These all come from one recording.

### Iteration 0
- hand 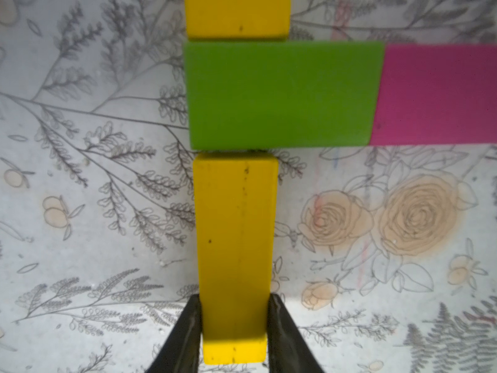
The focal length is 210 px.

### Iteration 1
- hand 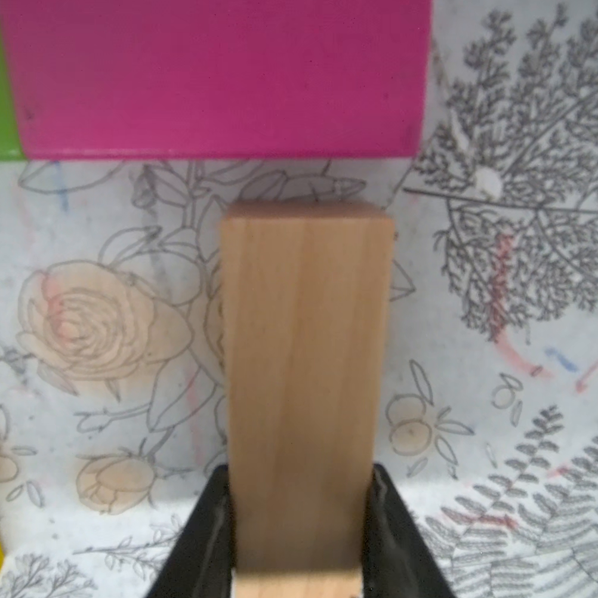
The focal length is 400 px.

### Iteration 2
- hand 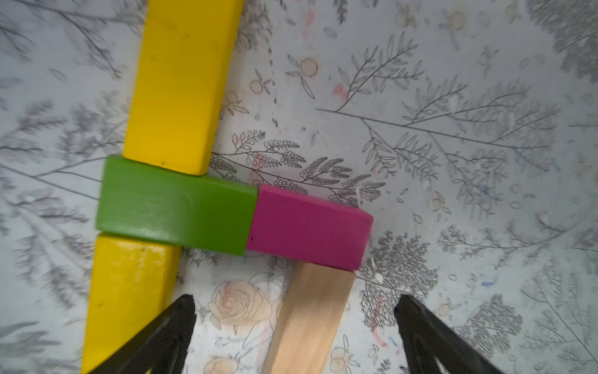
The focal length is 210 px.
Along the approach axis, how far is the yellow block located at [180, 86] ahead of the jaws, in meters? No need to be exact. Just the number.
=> 0.03
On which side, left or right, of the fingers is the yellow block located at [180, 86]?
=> left
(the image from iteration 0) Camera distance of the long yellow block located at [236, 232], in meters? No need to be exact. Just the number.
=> 0.08
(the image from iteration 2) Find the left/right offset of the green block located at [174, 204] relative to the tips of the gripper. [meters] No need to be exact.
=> left: 0.05
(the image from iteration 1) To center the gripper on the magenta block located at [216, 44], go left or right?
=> left
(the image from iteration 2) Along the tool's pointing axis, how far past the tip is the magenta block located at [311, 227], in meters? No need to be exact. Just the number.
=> 0.02
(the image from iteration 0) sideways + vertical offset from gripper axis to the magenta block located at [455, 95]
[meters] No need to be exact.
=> right: 0.07, up: 0.08
